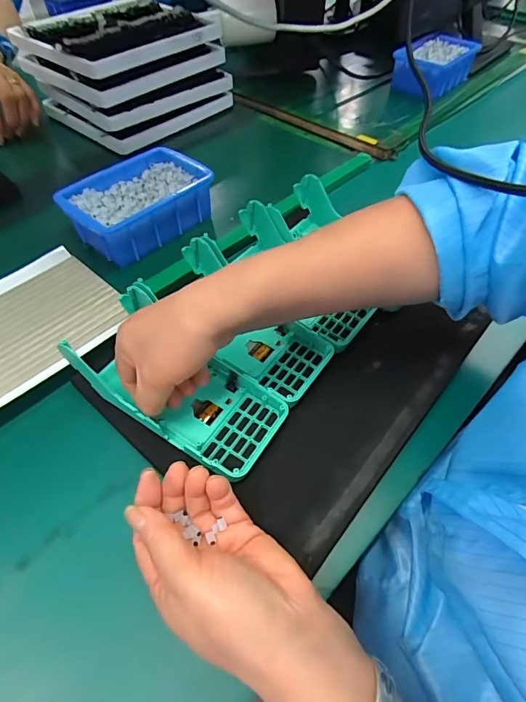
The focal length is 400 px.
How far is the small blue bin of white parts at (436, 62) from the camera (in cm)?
70.5
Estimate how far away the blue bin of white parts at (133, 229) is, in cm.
45.0
